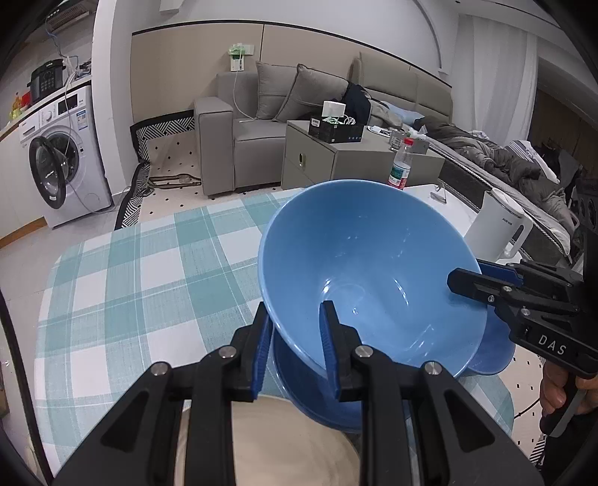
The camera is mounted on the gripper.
**nearer the camera? pixel <118, 283> or pixel <256, 440>**
Pixel <256, 440>

**Looking at this photo, would you say pixel <125, 319> is nearer to the camera than pixel <327, 335>? Answer yes or no.**
No

**Kindly provide the distance between pixel <125, 319> and pixel <118, 283>. No need to be exact. Don't use digits.**
Seven centimetres

**Pixel <355, 76> and pixel <351, 267>: which one is nearer to the camera?**
Pixel <351, 267>

**What's the length of the vector from pixel <355, 76> to pixel <256, 440>? No need to be exact. Don't use digits.**
Two hundred forty-five centimetres

**Please tell me the depth of pixel <310, 258> as seen from the camera. No need to be exact. Don't use digits.**
Eighteen centimetres

**Distance from pixel <310, 258> to pixel <351, 267>? No need to be exact. Don't use digits.**
Five centimetres

